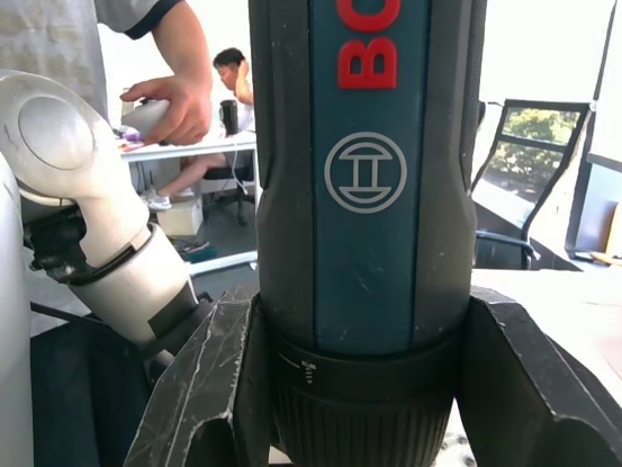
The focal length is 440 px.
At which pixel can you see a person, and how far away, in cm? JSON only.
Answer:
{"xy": [181, 45], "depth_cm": 62.6}

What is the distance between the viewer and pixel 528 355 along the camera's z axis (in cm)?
6.3

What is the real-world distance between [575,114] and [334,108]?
50.99 inches

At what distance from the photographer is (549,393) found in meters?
0.06

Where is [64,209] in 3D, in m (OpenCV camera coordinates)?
(-0.132, -0.013, 0.239)

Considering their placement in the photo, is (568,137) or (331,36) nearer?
(331,36)

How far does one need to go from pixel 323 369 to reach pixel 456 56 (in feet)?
0.17

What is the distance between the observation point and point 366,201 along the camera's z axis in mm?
65

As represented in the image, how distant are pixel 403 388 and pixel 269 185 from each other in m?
0.04

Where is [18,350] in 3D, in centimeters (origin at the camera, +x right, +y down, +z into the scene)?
(-12.9, 5.2, 19.5)

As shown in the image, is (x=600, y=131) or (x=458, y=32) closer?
(x=458, y=32)

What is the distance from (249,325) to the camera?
2.89 inches

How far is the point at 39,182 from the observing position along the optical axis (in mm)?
220

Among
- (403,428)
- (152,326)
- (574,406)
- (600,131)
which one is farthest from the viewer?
(600,131)

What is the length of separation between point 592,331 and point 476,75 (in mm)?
553

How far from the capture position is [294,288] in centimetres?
7.2

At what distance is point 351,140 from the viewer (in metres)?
0.06

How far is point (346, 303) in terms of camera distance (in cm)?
7.0
